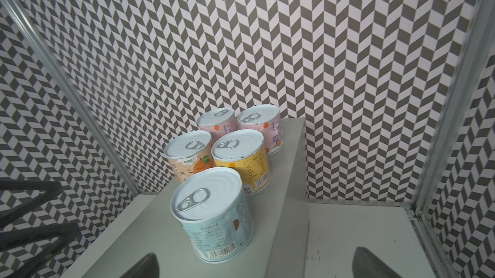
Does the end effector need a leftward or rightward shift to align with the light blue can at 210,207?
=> left
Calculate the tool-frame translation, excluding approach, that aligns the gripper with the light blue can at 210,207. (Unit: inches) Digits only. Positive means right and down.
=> [-1.3, 1.2]
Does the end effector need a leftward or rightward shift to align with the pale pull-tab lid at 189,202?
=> left
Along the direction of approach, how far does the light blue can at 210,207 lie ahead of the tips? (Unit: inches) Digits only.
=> 3.0
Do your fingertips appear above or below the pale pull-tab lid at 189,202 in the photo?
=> below
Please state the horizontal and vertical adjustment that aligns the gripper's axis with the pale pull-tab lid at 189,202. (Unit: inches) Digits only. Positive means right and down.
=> [-2.2, 1.3]
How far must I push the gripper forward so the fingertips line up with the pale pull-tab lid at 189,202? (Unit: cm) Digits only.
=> 8.6
